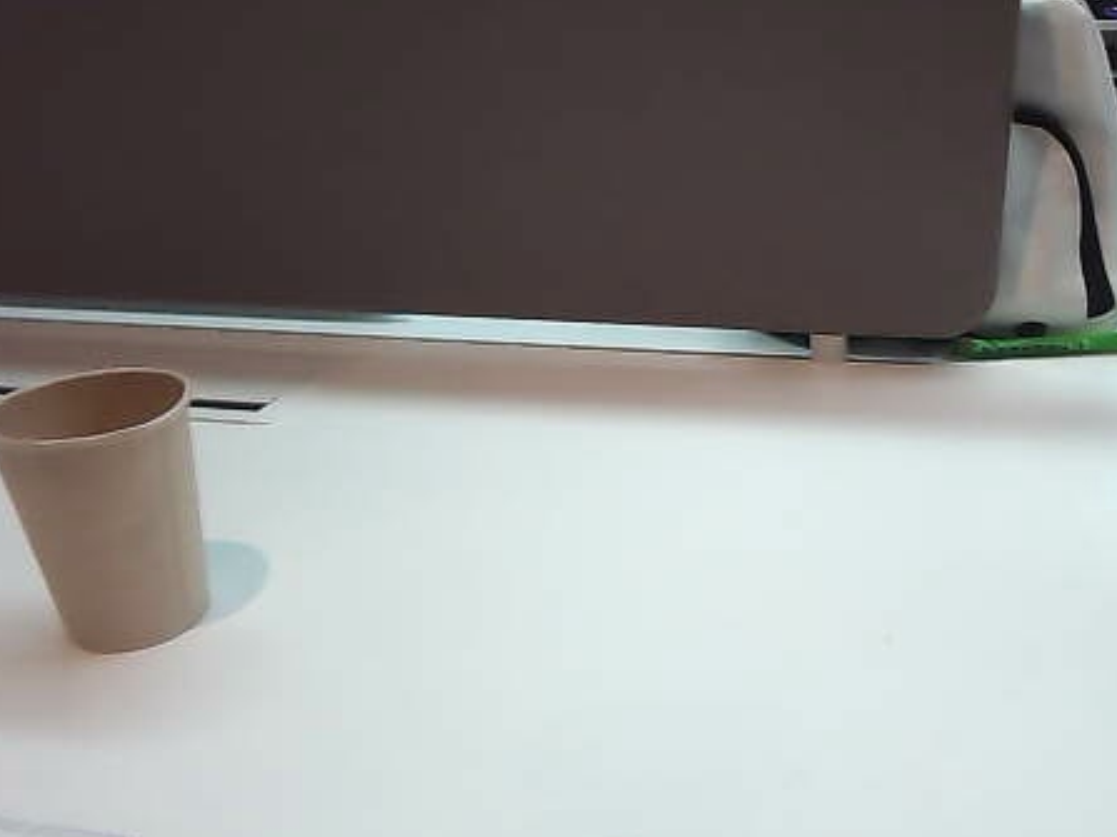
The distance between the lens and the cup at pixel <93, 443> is 394 mm.
